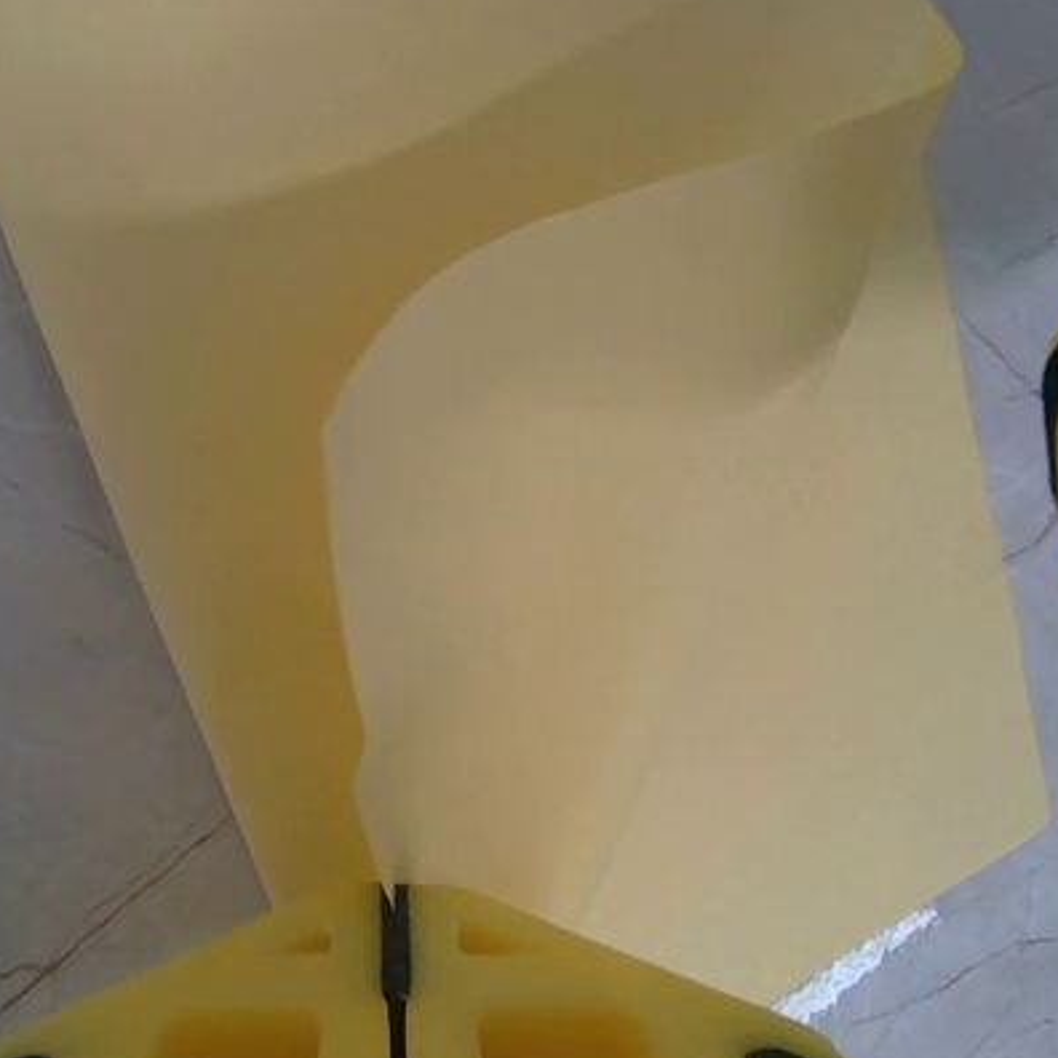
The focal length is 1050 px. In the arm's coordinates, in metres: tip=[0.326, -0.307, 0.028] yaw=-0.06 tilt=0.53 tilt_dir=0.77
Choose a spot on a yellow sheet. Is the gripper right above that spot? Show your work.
Yellow sheet: at (447, 233)
Spot straight below the gripper: (360, 902)
Offset right in the picture: about 0.008 m
Offset up in the picture: about 0.064 m
Picture right, in the arm's axes = (cos(yaw), sin(yaw)) = (cos(-0.06), sin(-0.06)) = (0.998, -0.060)
Picture up, in the arm's axes = (-sin(yaw), cos(yaw)) = (0.060, 0.998)
Move = offset right * picture right + offset up * picture up = 0.008 * (0.998, -0.060) + 0.064 * (0.060, 0.998) = (0.012, 0.063) m
New position = tip + move = (0.326, -0.307) + (0.012, 0.063) = (0.338, -0.244) m
Length of the move = sqrt(0.012^2 + 0.063^2) = 0.064 m
Lined up (within 0.02 m)? 0.064 >= 0.02, so no
